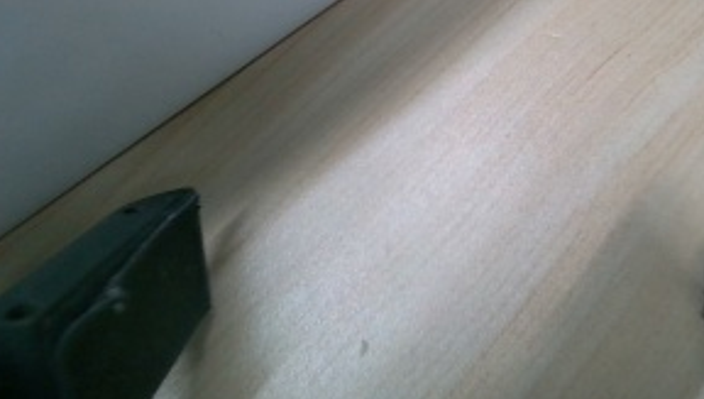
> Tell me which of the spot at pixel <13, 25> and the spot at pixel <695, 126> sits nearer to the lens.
the spot at pixel <13, 25>
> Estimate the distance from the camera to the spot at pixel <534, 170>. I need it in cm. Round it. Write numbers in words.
ten centimetres
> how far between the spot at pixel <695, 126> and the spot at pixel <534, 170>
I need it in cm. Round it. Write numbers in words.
four centimetres
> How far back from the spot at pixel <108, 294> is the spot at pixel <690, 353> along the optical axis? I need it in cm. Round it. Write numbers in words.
two centimetres
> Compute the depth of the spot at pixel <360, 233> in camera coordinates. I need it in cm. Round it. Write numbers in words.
ten centimetres
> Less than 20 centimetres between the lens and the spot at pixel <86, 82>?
yes
